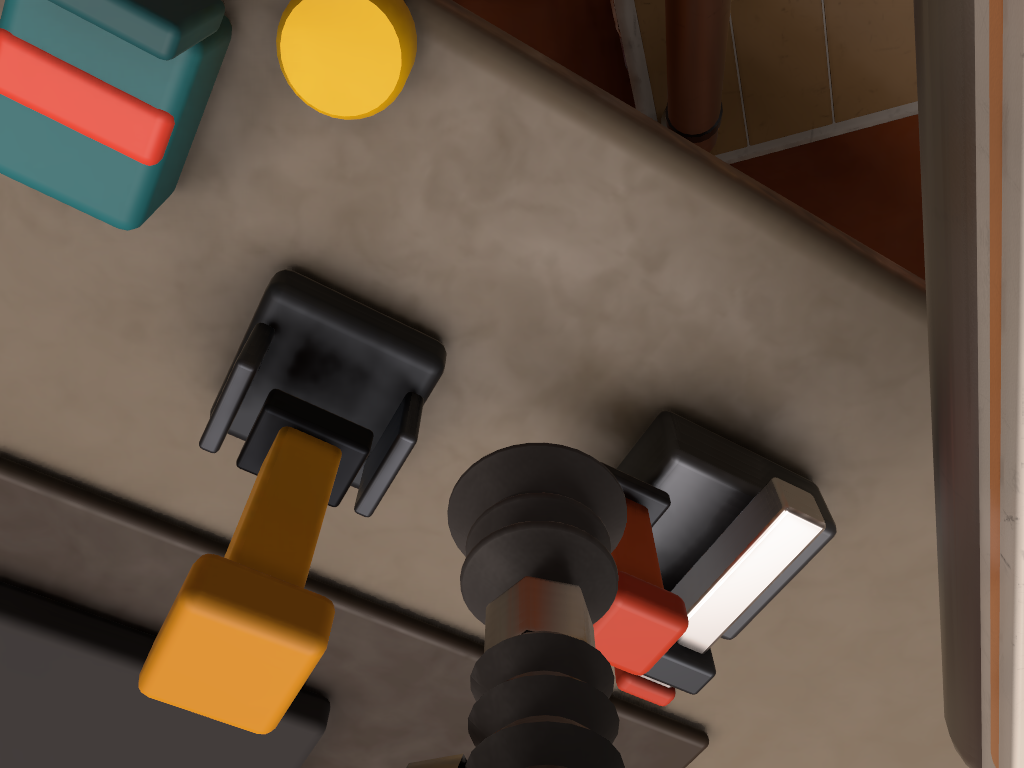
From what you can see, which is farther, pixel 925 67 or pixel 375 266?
pixel 375 266

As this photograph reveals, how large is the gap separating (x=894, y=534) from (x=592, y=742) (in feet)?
1.648

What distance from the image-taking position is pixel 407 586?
556mm

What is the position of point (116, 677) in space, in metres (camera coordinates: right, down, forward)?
(-0.239, 0.177, 0.536)

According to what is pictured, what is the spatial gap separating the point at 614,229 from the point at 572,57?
74.3 centimetres

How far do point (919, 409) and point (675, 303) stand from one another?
0.505 ft

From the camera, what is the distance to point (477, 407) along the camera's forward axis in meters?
0.486

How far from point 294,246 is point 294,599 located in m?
0.197

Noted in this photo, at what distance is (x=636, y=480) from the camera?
43.7 centimetres

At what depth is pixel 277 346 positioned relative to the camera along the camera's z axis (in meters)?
0.435

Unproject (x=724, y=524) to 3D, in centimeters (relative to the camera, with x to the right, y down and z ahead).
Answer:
(11.3, 7.5, 47.1)

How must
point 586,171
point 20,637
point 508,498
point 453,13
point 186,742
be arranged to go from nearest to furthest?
1. point 508,498
2. point 453,13
3. point 586,171
4. point 20,637
5. point 186,742

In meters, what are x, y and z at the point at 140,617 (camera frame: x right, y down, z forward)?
(-0.231, 0.145, 0.552)

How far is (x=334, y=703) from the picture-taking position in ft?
1.945

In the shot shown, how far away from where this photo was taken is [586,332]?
0.462 metres

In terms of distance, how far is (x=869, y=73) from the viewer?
0.971m

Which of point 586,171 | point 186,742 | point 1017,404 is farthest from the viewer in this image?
point 186,742

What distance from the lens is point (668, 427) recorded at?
0.469 metres

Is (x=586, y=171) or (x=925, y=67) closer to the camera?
(x=925, y=67)

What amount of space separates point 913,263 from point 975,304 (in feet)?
3.626

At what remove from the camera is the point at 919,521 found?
52.8cm

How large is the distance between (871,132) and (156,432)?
39.09 inches

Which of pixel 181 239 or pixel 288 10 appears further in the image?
pixel 181 239
